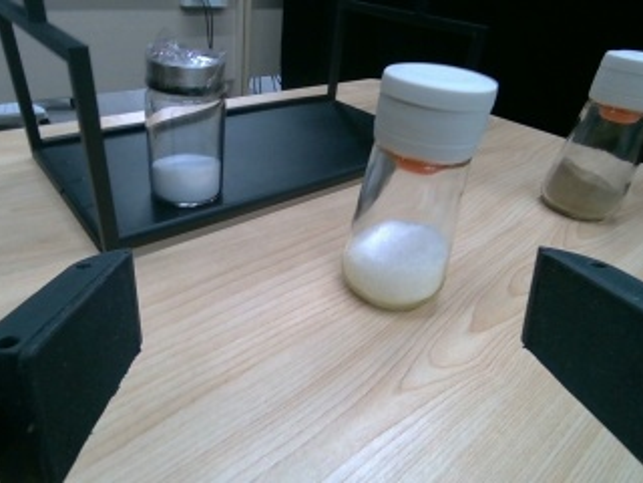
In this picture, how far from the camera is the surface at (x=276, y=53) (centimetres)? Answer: 204.3 cm
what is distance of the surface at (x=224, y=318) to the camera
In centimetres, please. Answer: 26.3 cm
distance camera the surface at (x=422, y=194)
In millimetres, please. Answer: 266 mm
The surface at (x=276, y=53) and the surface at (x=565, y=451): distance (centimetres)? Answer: 210.0 cm
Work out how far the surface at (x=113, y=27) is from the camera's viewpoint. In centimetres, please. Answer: 139.9 cm
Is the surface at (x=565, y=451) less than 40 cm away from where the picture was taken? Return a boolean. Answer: true
